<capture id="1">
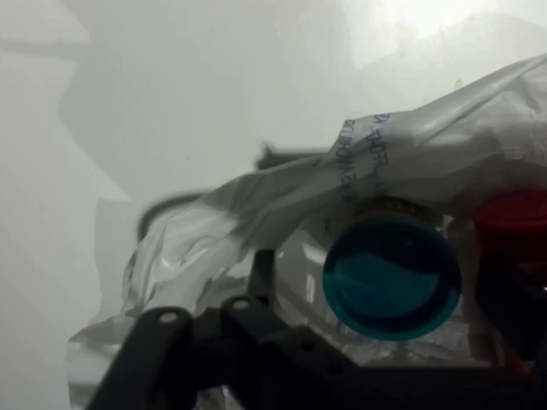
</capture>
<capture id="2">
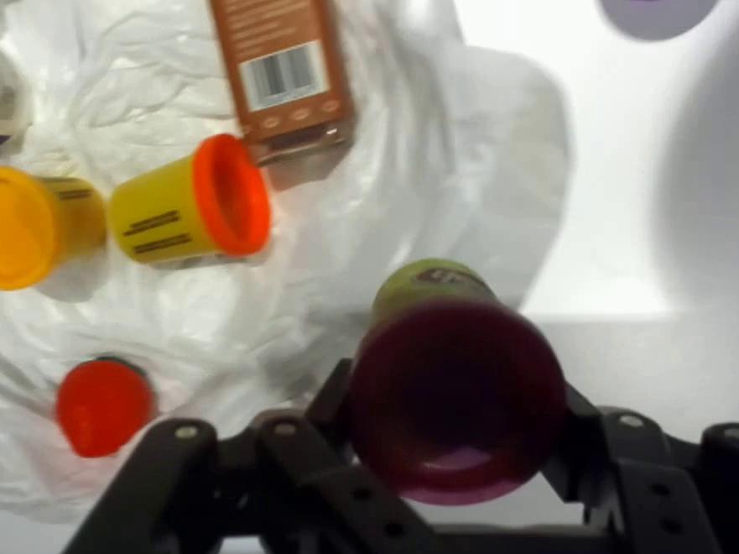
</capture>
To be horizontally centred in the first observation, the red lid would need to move left.
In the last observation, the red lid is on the left.
